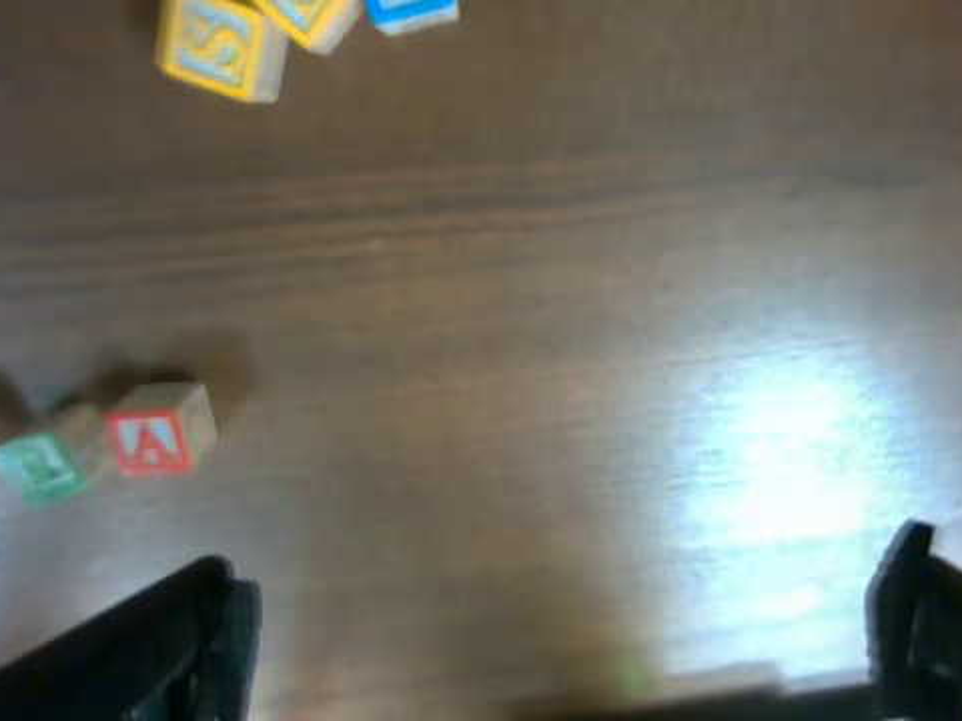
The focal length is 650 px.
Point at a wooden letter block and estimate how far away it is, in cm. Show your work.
Location: (51, 461)
Edges: (40, 428), (76, 493)
Apparent size = √((76 − 40)² + (493 − 428)²) = 74 px
Actual size ≈ 3.2 cm
Depth = focal length × actual size / apparent size = 650 × 3.2 / 74 = 28.1 cm
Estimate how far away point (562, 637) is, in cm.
37.5
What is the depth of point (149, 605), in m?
0.073
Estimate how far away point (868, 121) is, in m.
0.279
